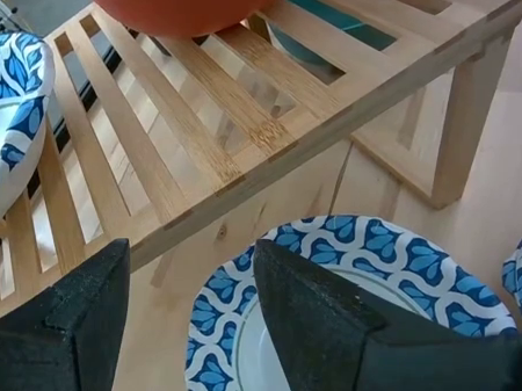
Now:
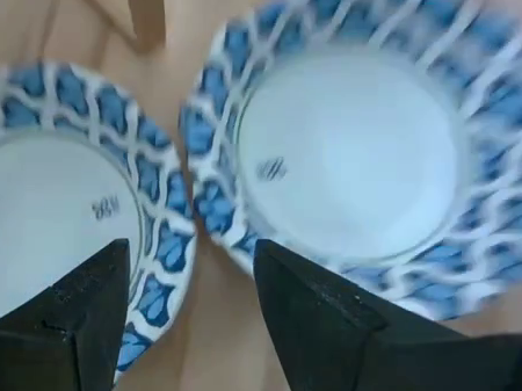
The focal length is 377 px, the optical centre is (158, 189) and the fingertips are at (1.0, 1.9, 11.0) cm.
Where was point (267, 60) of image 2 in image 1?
out of view
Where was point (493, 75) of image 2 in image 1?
out of view
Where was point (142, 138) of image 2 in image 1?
[459, 290]
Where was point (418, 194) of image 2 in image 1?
out of view
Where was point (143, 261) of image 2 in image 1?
out of view
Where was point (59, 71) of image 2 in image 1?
[371, 223]
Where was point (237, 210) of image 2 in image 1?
out of view
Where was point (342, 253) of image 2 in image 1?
out of view
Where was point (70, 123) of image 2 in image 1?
[371, 266]
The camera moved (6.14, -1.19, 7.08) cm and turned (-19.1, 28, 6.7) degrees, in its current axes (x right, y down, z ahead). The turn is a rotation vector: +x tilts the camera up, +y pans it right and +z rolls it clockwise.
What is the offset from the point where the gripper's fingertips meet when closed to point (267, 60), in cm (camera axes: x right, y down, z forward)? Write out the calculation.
In image 1: out of view, so can't triangulate
Depth by eye ≈ 23.0 cm
Right of the camera = (x − centre x) × depth / focal length = (267 − 158) × 23.0 / 377 = 6.6 cm
Down from the camera = (y − centre y) × depth / focal length = (60 − 189) × 23.0 / 377 = -7.9 cm
Offset = (right, down, depth) − fingertips = (6.6, -7.9, 23.0) − (1.0, 1.9, 11.0) = (5.6, -9.8, 12.0) cm
If I closed now, would that point be between the fingertips? no
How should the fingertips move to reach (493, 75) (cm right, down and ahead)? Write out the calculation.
In image 1: out of view, so can't triangulate
Depth by eye ≈ 20.1 cm
Right of the camera ≈ 18.1 cm
Down from the camera ≈ -6.1 cm
Offset = (right, down, depth) − fingertips = (18.1, -6.1, 20.1) − (1.0, 1.9, 11.0) = (17.1, -8.0, 9.1) cm
If I closed now, would that point be between the fingertips? no
